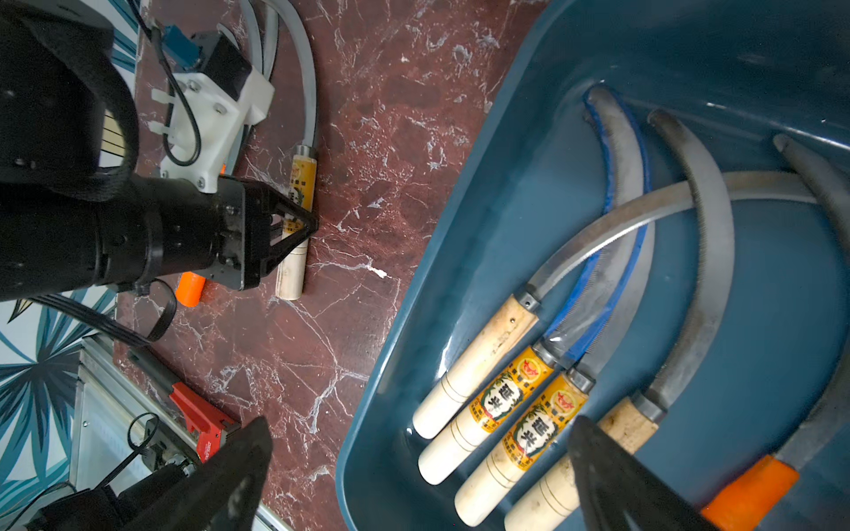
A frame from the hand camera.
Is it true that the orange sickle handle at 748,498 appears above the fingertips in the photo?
no

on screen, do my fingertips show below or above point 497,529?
above

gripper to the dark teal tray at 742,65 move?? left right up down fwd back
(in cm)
right 15.5 centimeters, then up 10.3 centimeters, then forward 10.7 centimeters

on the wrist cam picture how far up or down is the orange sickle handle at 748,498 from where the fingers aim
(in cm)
down 10.1 centimeters

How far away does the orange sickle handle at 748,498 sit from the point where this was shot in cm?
about 17.0 centimeters

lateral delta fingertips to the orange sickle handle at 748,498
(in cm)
right 18.8 centimeters

